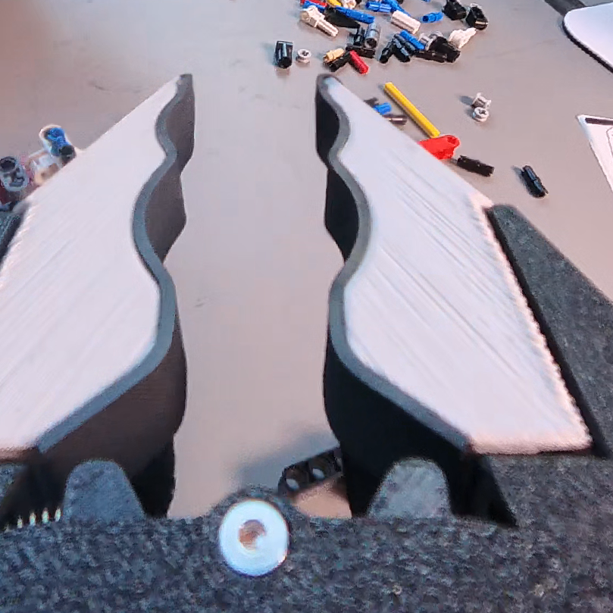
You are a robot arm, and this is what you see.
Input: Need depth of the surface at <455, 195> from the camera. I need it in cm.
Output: 10 centimetres
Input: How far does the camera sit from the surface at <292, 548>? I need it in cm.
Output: 6 centimetres
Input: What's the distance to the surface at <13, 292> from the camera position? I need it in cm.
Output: 8 centimetres
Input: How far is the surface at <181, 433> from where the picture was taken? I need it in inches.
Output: 7 inches
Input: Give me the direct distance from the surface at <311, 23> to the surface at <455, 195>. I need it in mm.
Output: 257 millimetres
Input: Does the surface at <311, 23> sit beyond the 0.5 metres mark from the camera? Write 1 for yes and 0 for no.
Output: 0
